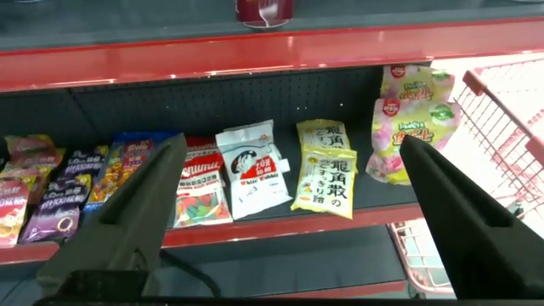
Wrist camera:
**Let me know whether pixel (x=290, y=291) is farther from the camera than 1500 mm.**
No.

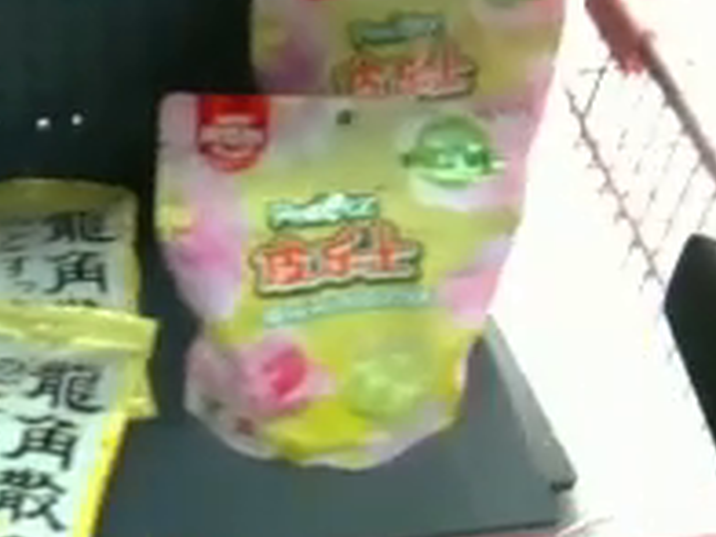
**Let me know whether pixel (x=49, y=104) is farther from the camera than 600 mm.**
Yes.

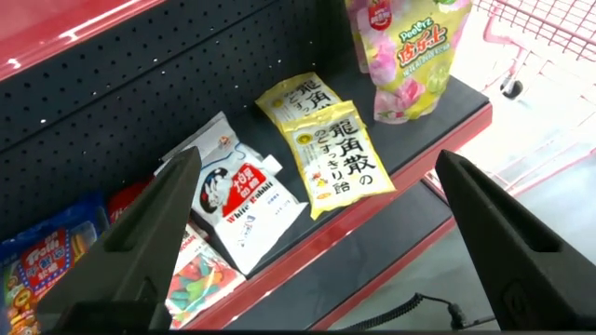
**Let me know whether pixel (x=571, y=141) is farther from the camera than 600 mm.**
Yes.

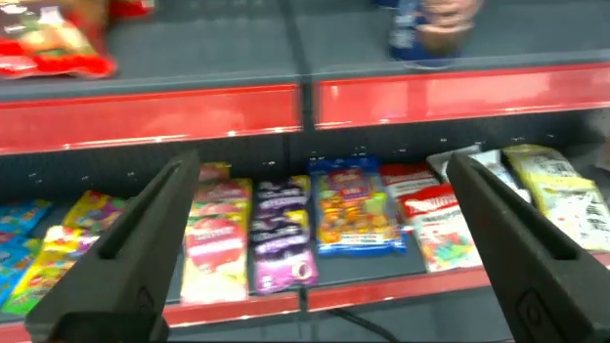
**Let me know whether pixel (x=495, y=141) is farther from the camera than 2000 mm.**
No.

